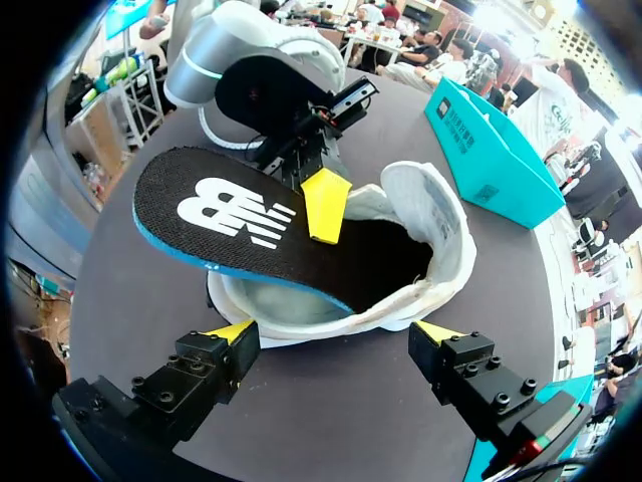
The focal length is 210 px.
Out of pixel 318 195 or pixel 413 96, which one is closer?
pixel 318 195

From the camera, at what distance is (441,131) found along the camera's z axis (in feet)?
1.349

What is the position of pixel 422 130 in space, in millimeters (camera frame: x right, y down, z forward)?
(215, -288, 432)

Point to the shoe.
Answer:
(425, 217)

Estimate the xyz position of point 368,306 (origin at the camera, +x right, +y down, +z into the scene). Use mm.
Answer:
(20, 36, 125)

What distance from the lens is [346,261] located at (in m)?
0.124

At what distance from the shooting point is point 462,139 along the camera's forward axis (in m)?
0.334

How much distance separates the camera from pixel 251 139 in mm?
298

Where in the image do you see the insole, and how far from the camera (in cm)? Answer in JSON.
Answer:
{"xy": [226, 217], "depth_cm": 7.5}

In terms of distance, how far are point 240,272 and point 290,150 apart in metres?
0.115

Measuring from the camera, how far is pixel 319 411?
16.4 centimetres

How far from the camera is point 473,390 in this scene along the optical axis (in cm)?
4.3

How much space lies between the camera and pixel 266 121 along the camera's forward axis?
5.50 inches

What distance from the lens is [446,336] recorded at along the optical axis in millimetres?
80

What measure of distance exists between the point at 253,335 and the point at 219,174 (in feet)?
0.270

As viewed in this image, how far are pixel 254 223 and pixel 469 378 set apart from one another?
0.102m

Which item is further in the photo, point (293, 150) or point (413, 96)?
point (413, 96)

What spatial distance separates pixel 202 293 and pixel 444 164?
18.85 inches

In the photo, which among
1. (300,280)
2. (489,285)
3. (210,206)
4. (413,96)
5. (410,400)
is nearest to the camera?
(210,206)
